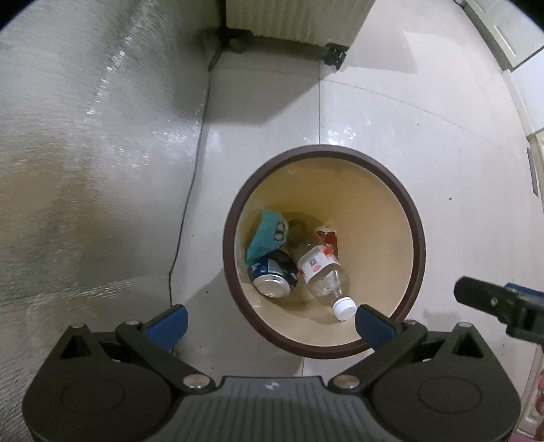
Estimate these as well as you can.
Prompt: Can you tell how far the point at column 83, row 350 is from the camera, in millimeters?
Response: roughly 72 mm

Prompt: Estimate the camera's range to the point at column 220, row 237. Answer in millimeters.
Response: roughly 513 mm

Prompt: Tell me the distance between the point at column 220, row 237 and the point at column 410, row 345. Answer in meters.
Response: roughly 0.467 m

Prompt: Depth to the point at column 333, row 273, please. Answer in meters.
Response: roughly 0.371 m

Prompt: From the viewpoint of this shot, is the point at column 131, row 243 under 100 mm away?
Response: no

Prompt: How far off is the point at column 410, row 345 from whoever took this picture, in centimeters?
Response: roughly 7.6 cm

